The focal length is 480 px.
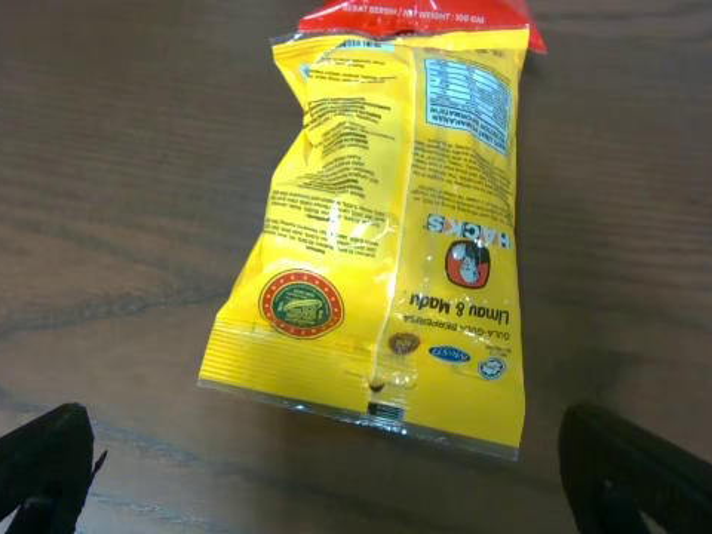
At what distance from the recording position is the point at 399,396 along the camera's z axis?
16.6 centimetres

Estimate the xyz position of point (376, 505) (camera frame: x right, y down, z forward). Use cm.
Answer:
(0.6, 8.0, 16.2)

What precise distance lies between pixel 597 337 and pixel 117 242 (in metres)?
0.20

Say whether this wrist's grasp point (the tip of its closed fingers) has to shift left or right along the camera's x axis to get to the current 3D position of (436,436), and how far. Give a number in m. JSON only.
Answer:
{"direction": "right", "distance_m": 0.036}

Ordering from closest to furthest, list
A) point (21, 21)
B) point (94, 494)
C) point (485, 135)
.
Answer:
point (94, 494) → point (485, 135) → point (21, 21)

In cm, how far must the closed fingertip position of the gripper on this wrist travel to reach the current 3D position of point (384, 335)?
7.2

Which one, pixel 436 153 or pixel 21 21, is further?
pixel 21 21

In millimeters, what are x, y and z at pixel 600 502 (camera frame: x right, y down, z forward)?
(43, 41, 87)

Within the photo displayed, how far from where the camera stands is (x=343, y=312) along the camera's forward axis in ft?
0.53

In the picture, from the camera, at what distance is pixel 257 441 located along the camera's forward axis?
0.543 feet

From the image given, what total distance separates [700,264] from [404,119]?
144mm

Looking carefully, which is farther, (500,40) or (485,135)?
(500,40)

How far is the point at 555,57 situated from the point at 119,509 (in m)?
0.28

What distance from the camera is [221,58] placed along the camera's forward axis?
0.24m

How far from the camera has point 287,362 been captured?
0.16 meters

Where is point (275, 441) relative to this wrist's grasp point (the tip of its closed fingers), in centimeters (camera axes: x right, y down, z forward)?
(-2.1, 2.6, 7.2)

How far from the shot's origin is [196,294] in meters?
0.18

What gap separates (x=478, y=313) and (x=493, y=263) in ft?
0.06

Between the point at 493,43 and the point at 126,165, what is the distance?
0.546 ft

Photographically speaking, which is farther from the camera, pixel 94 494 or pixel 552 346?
pixel 552 346

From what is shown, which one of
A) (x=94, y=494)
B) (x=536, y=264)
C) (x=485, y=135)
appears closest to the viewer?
(x=94, y=494)

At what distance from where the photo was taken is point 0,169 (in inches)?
7.81

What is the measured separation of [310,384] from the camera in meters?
0.16

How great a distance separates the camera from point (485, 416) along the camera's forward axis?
0.17 m

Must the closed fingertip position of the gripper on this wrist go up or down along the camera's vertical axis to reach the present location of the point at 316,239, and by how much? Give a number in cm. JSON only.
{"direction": "up", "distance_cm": 4.4}

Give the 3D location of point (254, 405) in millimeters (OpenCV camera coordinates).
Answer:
(-37, 50, 170)

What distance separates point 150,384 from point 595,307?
175mm
